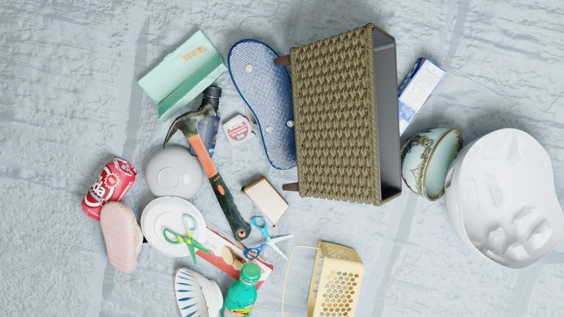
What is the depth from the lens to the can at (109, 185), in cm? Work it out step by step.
Edge pixels: (128, 161), (90, 217)
Actual span across the view ≈ 15.6 cm
Apparent span = √((128 - 90)² + (217 - 161)²) = 68 px
Focal length ≈ 500 px
Depth = focal length · actual span / apparent span = 500 · 15.6 / 68 = 114.7 cm
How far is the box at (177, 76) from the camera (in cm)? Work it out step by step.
Edge pixels: (152, 100), (215, 48)
Actual span across the view ≈ 17.7 cm
Apparent span = √((215 - 152)² + (100 - 48)²) = 82 px
Depth = focal length · actual span / apparent span = 500 · 17.7 / 82 = 107.9 cm
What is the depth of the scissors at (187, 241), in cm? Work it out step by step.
Edge pixels: (188, 214), (210, 254)
Actual span across the view ≈ 10.5 cm
Apparent span = √((210 - 188)² + (254 - 214)²) = 46 px
Depth = focal length · actual span / apparent span = 500 · 10.5 / 46 = 114.1 cm
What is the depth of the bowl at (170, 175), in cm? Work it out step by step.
Edge pixels: (144, 172), (203, 172)
Actual span across the view ≈ 13.5 cm
Apparent span = 203 - 144 = 59 px
Depth = focal length · actual span / apparent span = 500 · 13.5 / 59 = 114.4 cm
